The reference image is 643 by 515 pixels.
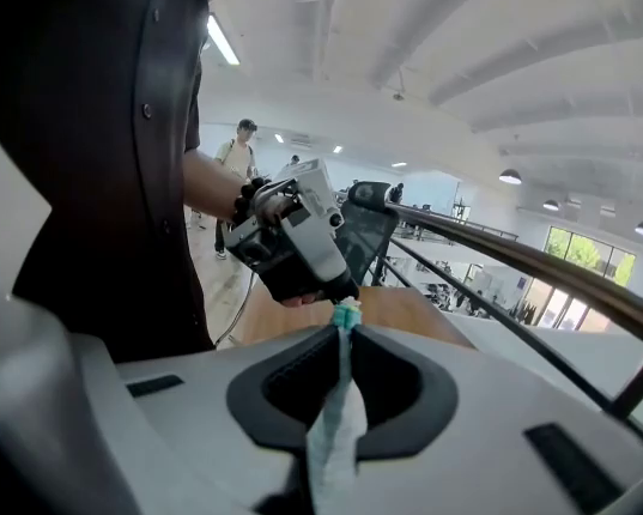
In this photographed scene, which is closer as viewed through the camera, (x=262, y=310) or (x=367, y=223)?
(x=262, y=310)

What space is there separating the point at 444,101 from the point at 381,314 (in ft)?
15.728

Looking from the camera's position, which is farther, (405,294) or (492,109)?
(492,109)

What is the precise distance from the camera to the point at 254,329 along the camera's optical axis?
0.389 metres

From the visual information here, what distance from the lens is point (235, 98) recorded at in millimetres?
2994

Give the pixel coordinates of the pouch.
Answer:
(338, 436)

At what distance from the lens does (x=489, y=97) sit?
5.848 feet

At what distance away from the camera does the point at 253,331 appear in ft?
1.265

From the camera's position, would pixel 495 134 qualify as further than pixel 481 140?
No

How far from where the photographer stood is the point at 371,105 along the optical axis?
3114mm

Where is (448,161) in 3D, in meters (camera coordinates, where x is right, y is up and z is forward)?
(3.357, 2.524, 3.635)

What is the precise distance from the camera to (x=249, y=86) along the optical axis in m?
2.851

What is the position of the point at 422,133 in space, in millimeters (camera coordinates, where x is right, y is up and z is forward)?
(2434, 3033, 3355)

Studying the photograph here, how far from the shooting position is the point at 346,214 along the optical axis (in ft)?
3.963

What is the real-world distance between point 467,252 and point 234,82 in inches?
314.99

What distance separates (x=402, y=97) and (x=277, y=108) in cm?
269.6

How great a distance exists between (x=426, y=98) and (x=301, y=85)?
2.941 m

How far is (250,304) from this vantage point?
1.517ft
